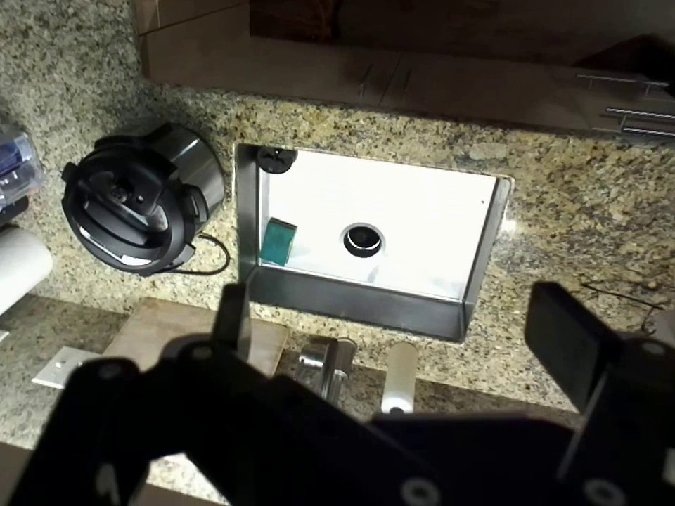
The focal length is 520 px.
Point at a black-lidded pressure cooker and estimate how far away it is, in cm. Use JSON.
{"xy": [144, 187], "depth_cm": 82.0}
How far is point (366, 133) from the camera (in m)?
0.931
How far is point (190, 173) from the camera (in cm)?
90.6
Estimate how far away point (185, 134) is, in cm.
94.7
